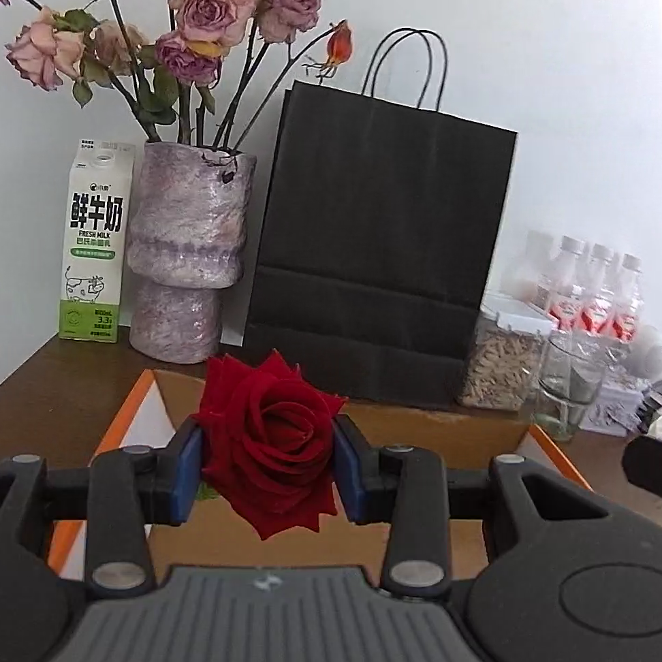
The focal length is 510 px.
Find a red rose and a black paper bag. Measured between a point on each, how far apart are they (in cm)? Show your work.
Red rose: at (274, 445), depth ≈ 13.2 cm
Black paper bag: at (376, 248), depth ≈ 53.1 cm
Gap in the image plane ≈ 14.7 cm
Depth gap = 53.1 - 13.2 = 39.9 cm
Total distance = √(gap in the image plane² + depth gap²) = √(14.7² + 39.9²) = 42.5 cm
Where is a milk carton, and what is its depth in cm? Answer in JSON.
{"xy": [95, 241], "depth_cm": 54.8}
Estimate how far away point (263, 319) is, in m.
0.550
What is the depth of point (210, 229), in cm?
52.1
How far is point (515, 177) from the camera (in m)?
0.606
